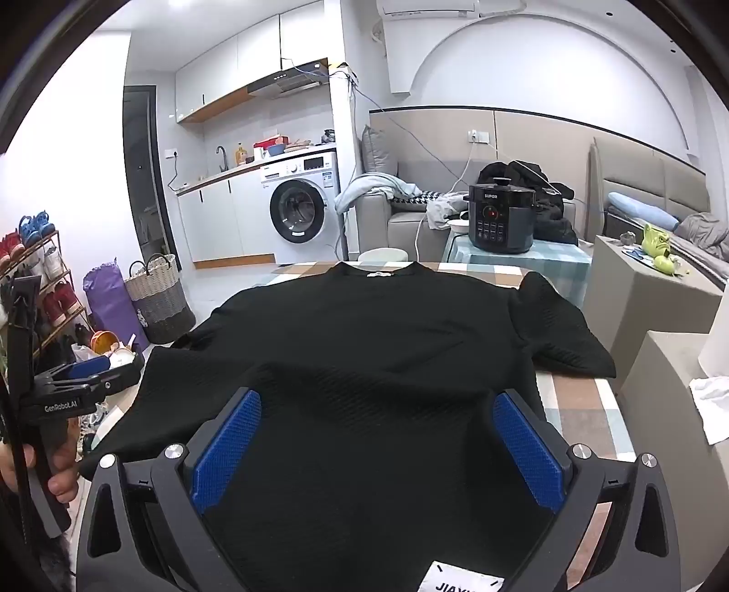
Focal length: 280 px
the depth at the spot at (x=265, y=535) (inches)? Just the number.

5.7

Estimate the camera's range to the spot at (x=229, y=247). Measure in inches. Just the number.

92.1

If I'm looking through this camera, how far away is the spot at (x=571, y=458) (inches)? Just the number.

2.3

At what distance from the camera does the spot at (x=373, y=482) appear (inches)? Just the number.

7.4

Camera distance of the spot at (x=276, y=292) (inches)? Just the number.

20.0

